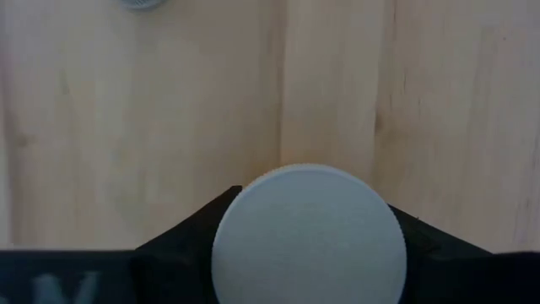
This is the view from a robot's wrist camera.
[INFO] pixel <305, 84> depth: 13.8 cm
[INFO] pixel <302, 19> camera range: 13.4 cm
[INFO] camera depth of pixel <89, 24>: 13.3 cm
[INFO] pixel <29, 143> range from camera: 13.8 cm
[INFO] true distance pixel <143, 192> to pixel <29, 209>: 6.0 cm
